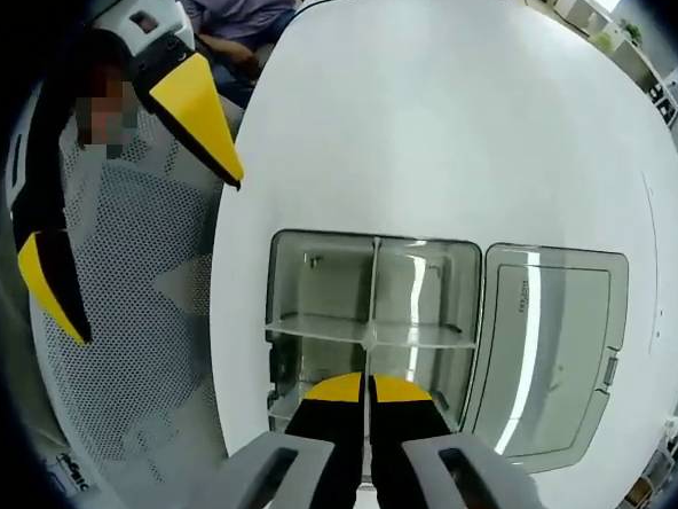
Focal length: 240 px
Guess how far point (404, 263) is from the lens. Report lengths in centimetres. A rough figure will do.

16

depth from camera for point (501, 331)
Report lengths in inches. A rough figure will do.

5

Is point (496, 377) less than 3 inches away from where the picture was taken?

no

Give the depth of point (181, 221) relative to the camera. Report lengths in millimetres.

188

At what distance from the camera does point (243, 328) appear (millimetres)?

178

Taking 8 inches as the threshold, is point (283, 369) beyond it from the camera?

no

